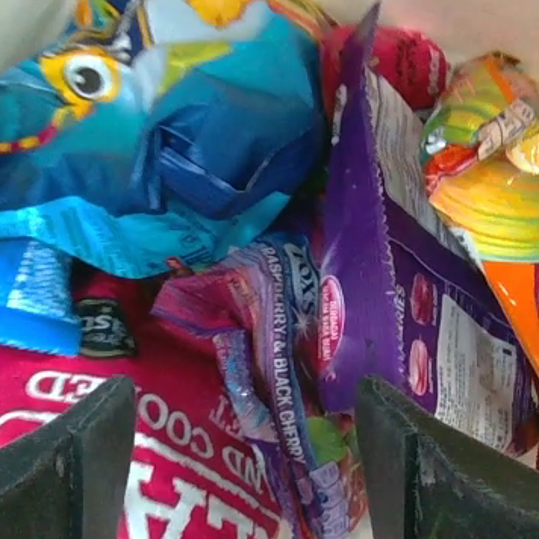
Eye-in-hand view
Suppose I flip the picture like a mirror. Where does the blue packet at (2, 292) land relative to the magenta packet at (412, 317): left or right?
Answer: Right
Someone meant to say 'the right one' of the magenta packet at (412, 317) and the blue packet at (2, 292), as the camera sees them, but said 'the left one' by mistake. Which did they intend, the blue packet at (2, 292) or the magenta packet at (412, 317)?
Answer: The magenta packet
